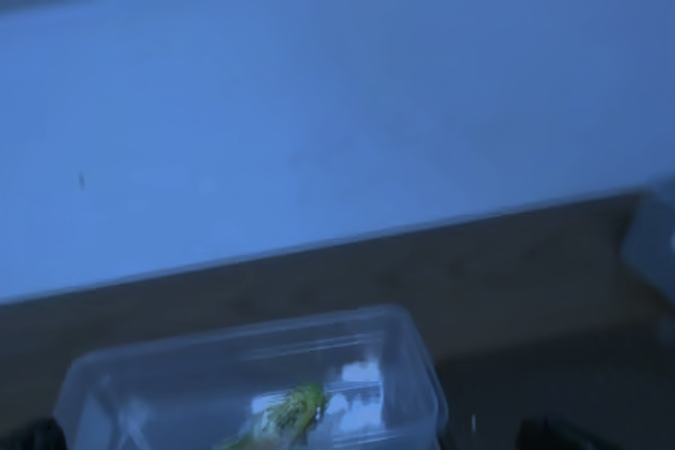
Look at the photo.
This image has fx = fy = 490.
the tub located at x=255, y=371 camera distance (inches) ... 19
